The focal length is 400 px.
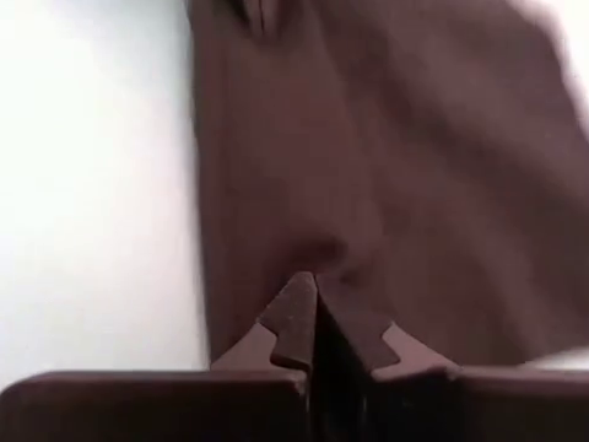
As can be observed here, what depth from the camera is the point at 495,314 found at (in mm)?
182

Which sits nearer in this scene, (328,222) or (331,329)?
(331,329)

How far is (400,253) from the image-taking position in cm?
18.4

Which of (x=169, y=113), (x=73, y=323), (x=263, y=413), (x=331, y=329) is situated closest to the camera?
(x=263, y=413)

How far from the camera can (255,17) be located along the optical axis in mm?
206

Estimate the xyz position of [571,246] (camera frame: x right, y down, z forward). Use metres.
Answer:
(0.137, 0.013, 0.205)

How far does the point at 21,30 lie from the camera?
0.605 ft

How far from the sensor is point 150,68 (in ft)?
0.629

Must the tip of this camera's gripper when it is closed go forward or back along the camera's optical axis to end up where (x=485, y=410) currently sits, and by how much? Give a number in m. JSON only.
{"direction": "back", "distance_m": 0.072}

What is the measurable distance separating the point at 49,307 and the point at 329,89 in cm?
15.9

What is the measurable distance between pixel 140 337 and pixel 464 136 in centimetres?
18.2

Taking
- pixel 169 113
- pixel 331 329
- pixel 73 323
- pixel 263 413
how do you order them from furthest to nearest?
pixel 169 113 → pixel 73 323 → pixel 331 329 → pixel 263 413

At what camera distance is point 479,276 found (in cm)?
18.7

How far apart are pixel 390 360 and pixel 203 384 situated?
0.122 feet

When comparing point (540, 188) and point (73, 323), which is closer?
point (73, 323)

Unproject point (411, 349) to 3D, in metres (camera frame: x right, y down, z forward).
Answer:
(0.019, 0.021, 0.067)

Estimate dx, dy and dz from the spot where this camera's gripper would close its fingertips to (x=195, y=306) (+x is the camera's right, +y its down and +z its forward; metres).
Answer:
(-0.042, 0.014, 0.041)

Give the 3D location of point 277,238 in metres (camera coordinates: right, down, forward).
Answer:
(-0.007, 0.007, 0.166)

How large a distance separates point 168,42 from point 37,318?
5.72 inches

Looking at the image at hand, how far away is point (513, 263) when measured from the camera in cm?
19.7

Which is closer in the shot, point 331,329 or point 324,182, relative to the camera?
point 331,329

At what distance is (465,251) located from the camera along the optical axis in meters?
0.192

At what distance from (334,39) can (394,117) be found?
54mm

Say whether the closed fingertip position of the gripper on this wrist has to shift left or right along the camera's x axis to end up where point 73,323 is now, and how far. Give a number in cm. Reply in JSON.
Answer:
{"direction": "left", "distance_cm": 8.1}

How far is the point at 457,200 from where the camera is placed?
7.95 inches

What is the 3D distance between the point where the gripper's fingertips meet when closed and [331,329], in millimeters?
28

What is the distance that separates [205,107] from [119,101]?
40 mm
